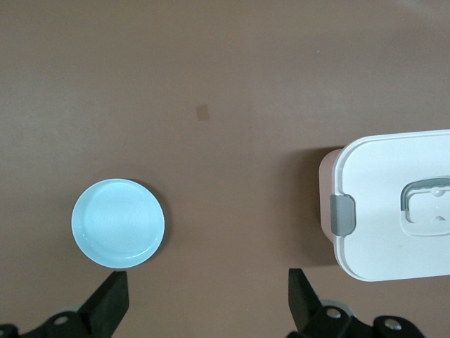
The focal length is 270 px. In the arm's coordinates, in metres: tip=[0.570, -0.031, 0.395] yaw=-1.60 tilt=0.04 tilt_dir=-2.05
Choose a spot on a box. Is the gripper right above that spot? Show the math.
Box: at (394, 204)
Spot straight below the gripper: (214, 181)
Gap right in the image ≈ 0.281 m
Gap up in the image ≈ -0.020 m
Image right, in the arm's axes = (cos(yaw), sin(yaw)) = (cos(-1.60), sin(-1.60)) = (-0.029, -1.000)
Image up, in the arm's axes = (-sin(yaw), cos(yaw)) = (1.000, -0.029)
Move = gap right * image right + gap up * image up = 0.281 * (-0.029, -1.000) + (-0.020) * (1.000, -0.029) = (-0.028, -0.280) m
New position = tip + move = (0.570, -0.031) + (-0.028, -0.280) = (0.542, -0.311) m
Length of the move = sqrt((-0.028)^2 + (-0.280)^2) = 0.281 m
Lined up (within 0.02 m)? 0.281 >= 0.02, so no
